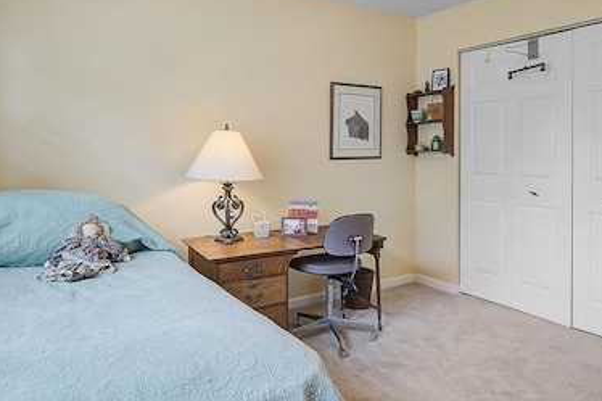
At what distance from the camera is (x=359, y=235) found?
2.91 metres

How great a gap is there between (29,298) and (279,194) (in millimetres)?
2087

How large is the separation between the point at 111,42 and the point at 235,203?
1321 mm

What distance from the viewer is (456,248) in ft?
13.0

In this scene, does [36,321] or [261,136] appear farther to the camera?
[261,136]

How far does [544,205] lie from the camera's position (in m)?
3.35

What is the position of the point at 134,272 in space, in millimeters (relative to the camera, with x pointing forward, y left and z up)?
(1952, 719, -301)

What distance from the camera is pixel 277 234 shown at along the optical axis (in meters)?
3.22

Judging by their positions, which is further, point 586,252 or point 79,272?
point 586,252

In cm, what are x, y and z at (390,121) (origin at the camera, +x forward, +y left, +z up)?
(405, -84, 75)

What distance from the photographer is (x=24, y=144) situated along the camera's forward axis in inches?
100

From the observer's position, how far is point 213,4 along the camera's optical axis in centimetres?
303

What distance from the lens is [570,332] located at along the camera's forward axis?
10.4 ft

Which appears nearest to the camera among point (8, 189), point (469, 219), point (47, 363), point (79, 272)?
point (47, 363)

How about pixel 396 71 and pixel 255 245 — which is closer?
pixel 255 245

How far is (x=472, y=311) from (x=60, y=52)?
11.3 feet

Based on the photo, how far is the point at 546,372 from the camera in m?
2.63

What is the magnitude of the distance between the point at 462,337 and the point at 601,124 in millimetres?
1733

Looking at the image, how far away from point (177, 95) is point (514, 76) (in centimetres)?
260

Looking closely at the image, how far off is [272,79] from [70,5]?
4.73 ft

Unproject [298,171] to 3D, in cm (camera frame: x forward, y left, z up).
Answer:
(358, 2, 25)

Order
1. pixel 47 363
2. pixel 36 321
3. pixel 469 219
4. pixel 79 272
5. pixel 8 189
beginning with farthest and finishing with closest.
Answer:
1. pixel 469 219
2. pixel 8 189
3. pixel 79 272
4. pixel 36 321
5. pixel 47 363

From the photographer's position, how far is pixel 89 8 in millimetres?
2625
